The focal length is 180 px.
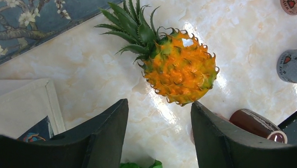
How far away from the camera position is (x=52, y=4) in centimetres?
28.5

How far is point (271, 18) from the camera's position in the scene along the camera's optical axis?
342mm

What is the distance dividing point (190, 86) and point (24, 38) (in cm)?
26.6

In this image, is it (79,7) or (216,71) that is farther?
(79,7)

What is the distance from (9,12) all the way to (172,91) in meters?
0.272

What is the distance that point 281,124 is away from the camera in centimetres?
37.9

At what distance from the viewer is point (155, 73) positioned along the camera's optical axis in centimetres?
24.9

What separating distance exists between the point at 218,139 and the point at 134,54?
0.256m

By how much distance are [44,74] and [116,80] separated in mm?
116

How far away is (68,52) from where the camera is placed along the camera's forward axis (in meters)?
0.303

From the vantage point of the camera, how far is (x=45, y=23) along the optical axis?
288mm

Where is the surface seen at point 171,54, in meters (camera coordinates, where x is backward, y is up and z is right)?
(-0.234, 0.039, 0.030)

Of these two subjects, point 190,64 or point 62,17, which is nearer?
point 190,64

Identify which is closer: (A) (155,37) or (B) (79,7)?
(A) (155,37)

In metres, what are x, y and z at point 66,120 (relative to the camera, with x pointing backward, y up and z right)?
(-0.317, -0.062, -0.141)

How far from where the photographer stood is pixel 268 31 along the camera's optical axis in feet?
1.131

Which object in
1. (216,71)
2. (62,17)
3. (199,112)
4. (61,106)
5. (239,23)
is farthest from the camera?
(239,23)

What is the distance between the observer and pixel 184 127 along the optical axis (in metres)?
0.348

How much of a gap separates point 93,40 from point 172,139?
23.3 cm

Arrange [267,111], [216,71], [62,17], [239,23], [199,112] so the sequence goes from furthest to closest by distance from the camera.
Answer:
[267,111] → [239,23] → [62,17] → [216,71] → [199,112]

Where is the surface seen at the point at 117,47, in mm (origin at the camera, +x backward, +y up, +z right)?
(-312, 63, -54)

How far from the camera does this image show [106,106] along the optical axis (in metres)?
0.323

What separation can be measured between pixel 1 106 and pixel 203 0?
1.114ft
